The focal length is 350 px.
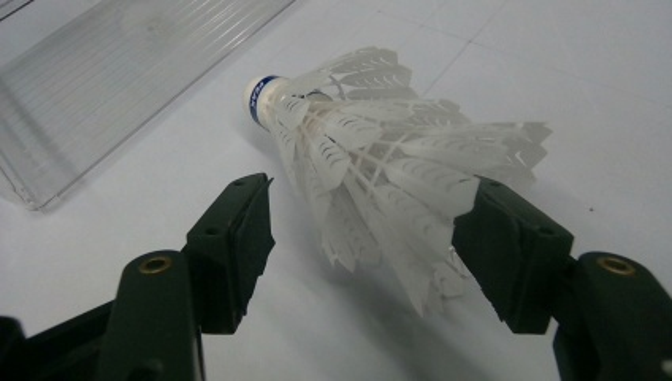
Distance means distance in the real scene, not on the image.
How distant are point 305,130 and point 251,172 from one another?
66 millimetres

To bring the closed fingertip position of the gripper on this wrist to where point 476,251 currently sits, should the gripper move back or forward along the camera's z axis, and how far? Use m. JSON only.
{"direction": "back", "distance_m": 0.024}

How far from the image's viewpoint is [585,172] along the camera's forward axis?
137 millimetres

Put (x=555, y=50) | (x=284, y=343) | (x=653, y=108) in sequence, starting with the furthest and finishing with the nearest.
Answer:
(x=555, y=50) > (x=653, y=108) > (x=284, y=343)

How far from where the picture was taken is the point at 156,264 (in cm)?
7.0

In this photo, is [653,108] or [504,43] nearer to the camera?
[653,108]

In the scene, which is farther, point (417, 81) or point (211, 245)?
point (417, 81)

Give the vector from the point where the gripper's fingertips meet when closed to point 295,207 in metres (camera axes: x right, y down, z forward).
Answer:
(-0.026, -0.001, 0.040)

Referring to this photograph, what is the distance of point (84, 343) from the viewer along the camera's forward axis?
0.06 metres

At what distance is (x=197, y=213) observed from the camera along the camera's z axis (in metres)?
0.16

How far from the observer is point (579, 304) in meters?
0.06

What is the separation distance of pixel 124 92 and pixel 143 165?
0.07 metres

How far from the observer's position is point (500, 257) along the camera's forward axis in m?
0.08

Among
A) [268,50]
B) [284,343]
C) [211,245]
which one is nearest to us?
[211,245]

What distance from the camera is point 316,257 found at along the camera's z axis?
139mm

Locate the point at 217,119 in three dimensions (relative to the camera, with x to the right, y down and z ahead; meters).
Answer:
(-0.064, -0.039, 0.188)

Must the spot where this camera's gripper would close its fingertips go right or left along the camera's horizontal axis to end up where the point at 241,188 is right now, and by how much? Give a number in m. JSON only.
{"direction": "left", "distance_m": 0.034}

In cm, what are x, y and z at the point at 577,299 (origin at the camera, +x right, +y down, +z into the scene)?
(4.5, 2.0, 6.4)

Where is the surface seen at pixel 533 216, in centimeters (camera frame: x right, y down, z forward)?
(4.4, 0.6, 7.5)

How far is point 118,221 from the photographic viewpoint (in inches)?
6.53

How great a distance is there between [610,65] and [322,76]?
5.51 inches

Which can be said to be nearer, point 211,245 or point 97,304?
point 211,245

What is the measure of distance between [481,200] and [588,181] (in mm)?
80

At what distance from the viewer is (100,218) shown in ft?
0.55

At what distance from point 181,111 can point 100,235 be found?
0.08 metres

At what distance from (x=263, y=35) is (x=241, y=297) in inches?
7.50

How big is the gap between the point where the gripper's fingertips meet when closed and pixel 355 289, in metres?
0.03
